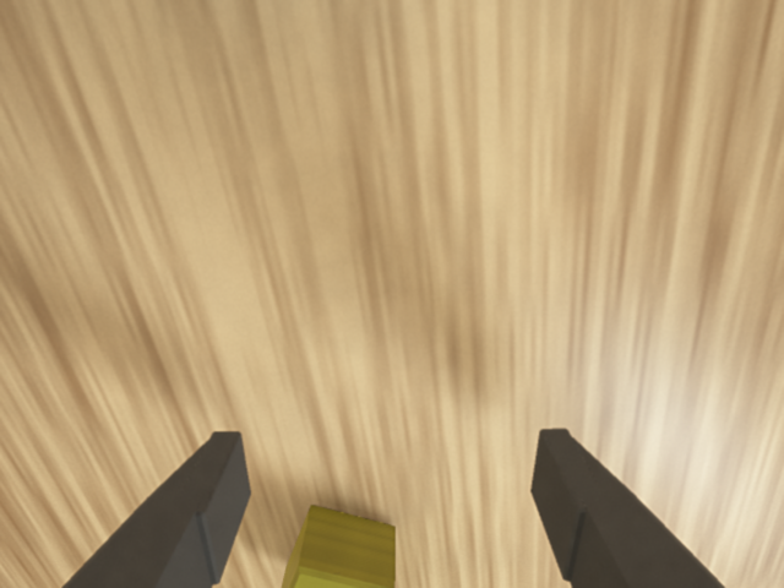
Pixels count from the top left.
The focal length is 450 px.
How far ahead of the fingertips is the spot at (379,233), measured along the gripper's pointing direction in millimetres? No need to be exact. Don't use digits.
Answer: thirteen millimetres
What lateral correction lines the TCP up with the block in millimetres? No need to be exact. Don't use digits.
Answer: left: thirteen millimetres
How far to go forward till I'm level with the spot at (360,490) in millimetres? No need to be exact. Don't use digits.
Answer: sixteen millimetres
